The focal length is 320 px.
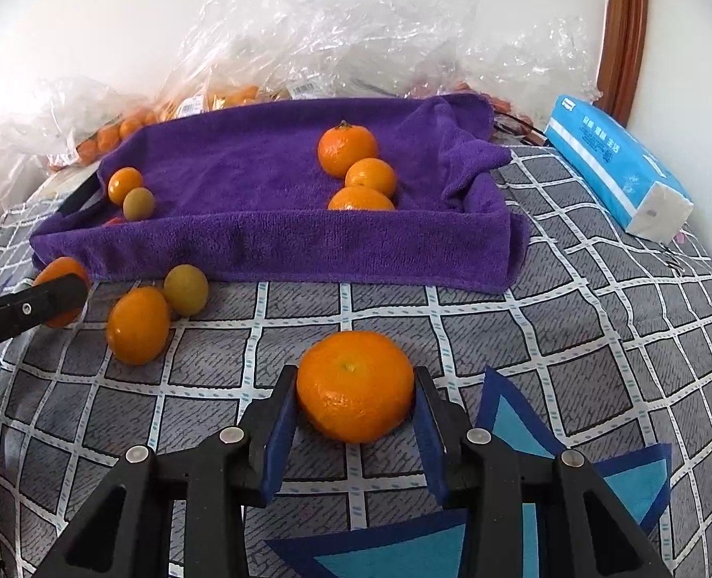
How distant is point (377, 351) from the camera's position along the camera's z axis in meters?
0.102

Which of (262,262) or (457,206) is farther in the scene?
(457,206)

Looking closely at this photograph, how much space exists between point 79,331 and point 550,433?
249 millimetres

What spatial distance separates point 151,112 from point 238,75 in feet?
0.524

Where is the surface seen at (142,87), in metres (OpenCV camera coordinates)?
(-0.354, -0.337, 0.370)

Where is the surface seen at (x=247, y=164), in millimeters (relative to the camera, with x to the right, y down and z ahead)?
(-91, -106, 248)

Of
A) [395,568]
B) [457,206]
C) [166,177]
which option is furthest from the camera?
[166,177]

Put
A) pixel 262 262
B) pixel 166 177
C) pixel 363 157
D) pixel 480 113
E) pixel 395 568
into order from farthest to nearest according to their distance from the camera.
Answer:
pixel 480 113 → pixel 166 177 → pixel 363 157 → pixel 262 262 → pixel 395 568

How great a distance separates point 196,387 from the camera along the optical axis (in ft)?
0.402

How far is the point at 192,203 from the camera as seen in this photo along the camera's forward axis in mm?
211

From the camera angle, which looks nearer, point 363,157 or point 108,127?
point 363,157

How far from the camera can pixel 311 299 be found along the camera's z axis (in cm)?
15.7

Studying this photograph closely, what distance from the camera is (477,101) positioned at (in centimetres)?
27.0

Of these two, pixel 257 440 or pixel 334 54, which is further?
pixel 334 54

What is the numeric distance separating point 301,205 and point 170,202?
0.110 metres

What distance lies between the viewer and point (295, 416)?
10.0 centimetres

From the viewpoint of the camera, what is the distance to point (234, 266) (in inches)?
6.18

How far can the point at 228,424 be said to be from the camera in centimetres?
11.2

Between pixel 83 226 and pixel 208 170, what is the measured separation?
0.121 meters

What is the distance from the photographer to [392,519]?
0.285 feet

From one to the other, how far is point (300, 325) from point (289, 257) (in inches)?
1.33

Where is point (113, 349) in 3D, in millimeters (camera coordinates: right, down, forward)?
(-112, 27, 116)

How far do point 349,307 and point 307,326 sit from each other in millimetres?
22
